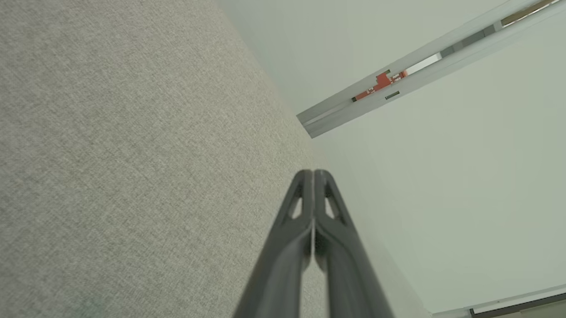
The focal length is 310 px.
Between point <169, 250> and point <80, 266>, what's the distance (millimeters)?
49 mm

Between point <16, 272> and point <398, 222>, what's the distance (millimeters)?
943 mm

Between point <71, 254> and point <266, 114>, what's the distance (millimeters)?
253 mm

